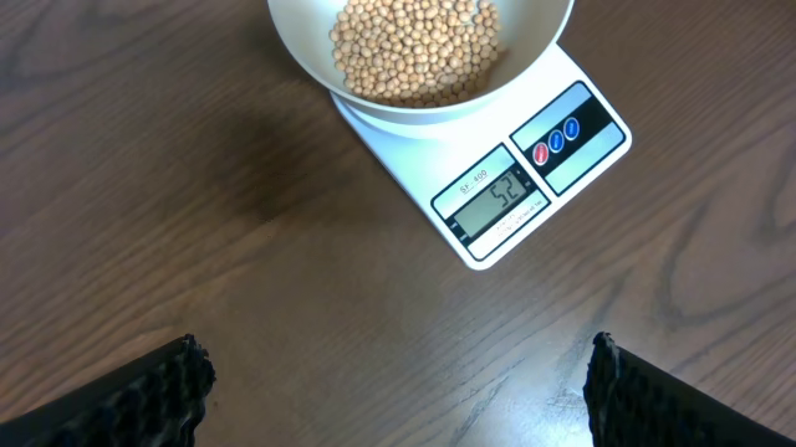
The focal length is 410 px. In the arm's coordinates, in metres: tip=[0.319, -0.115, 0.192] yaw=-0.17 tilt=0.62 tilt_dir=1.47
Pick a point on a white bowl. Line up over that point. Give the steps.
White bowl: at (300, 35)
Going straight down, the gripper lands at: (412, 314)
Gap right in the image ≈ -0.066 m
Gap up in the image ≈ 0.166 m
Image right, in the arm's axes = (cos(yaw), sin(yaw)) = (cos(-0.17), sin(-0.17)) = (0.986, -0.169)
Image up, in the arm's axes = (-sin(yaw), cos(yaw)) = (0.169, 0.986)
Move = gap right * image right + gap up * image up = -0.066 * (0.986, -0.169) + 0.166 * (0.169, 0.986) = (-0.037, 0.175) m
New position = tip + move = (0.319, -0.115) + (-0.037, 0.175) = (0.282, 0.060) m
Distance to move = sqrt((-0.037)^2 + 0.175^2) = 0.179 m
Already lined up (within 0.02 m)? 0.179 >= 0.02, so no
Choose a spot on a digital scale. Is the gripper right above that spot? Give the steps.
Digital scale: at (490, 168)
Going straight down, the gripper lands at: (412, 314)
Gap right in the image ≈ 0.055 m
Gap up in the image ≈ 0.104 m
Image right, in the arm's axes = (cos(yaw), sin(yaw)) = (cos(-0.17), sin(-0.17)) = (0.986, -0.169)
Image up, in the arm's axes = (-sin(yaw), cos(yaw)) = (0.169, 0.986)
Move = gap right * image right + gap up * image up = 0.055 * (0.986, -0.169) + 0.104 * (0.169, 0.986) = (0.072, 0.093) m
New position = tip + move = (0.319, -0.115) + (0.072, 0.093) = (0.391, -0.022) m
Distance to move = sqrt(0.072^2 + 0.093^2) = 0.118 m
Lined up (within 0.02 m)? 0.118 >= 0.02, so no
